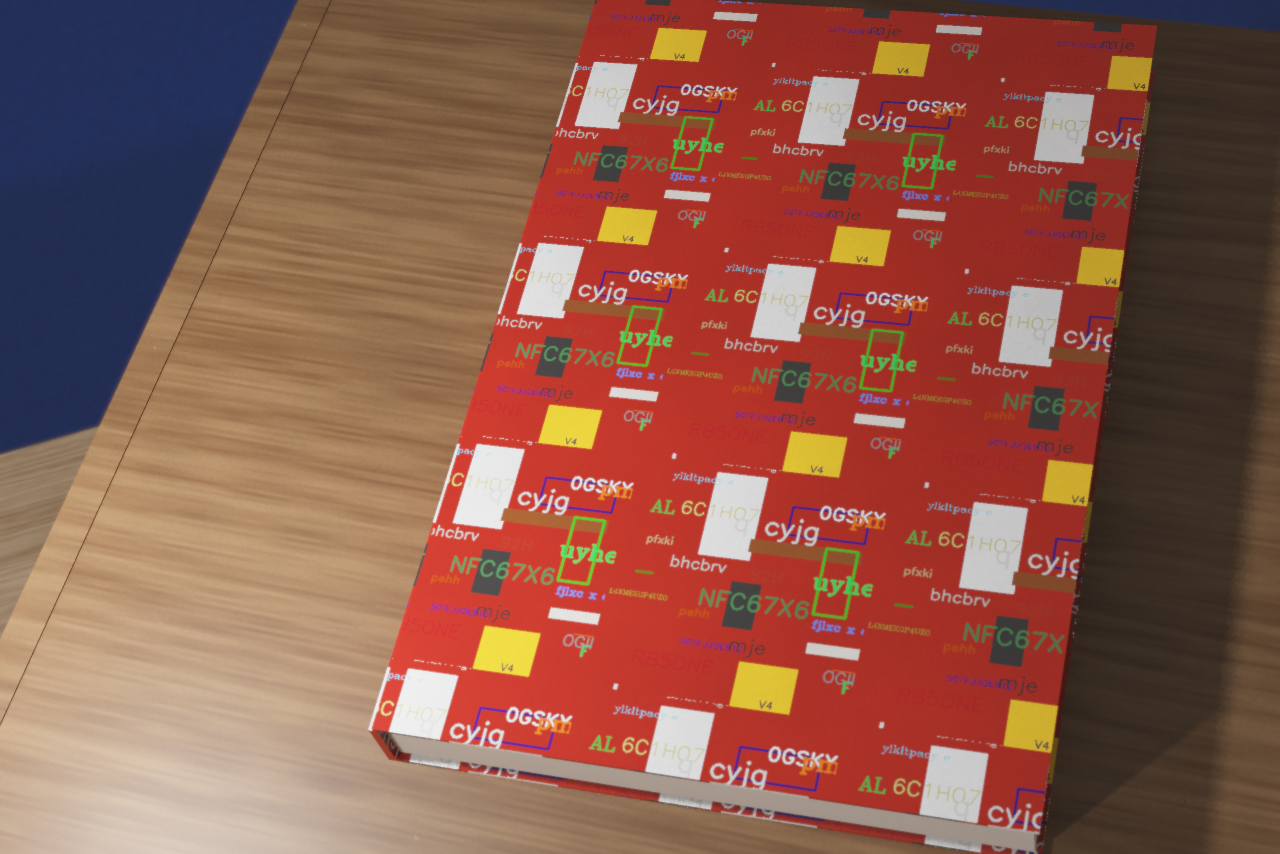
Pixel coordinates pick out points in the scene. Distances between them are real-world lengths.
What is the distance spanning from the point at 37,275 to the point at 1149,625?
6.578ft

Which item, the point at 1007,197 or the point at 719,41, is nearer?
the point at 1007,197

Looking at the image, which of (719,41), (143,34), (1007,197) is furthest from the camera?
(143,34)

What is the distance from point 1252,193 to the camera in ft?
1.78

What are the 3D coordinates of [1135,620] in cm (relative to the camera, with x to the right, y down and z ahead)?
(11.2, 4.4, 48.9)

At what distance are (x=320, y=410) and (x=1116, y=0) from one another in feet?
6.11

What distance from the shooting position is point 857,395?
1.678 feet

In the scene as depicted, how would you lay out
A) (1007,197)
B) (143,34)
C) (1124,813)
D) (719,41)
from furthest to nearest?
(143,34) > (719,41) > (1007,197) > (1124,813)

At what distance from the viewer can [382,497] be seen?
0.54m

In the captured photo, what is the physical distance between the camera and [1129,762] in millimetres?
472

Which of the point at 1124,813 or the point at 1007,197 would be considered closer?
the point at 1124,813

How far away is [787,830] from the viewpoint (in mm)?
478

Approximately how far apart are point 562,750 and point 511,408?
0.302 ft

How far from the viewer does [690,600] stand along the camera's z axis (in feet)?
1.61

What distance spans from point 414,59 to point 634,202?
4.01 inches

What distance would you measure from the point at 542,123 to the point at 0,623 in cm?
54.9

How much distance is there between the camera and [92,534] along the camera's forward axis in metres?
0.55

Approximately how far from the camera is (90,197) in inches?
93.49

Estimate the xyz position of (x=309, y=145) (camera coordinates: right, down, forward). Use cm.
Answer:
(-9.3, -7.9, 60.7)

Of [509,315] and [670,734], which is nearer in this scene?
[670,734]

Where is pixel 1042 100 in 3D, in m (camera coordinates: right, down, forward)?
(0.102, -0.083, 0.547)

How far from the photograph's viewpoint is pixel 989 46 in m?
0.56

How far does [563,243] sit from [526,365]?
0.122 ft
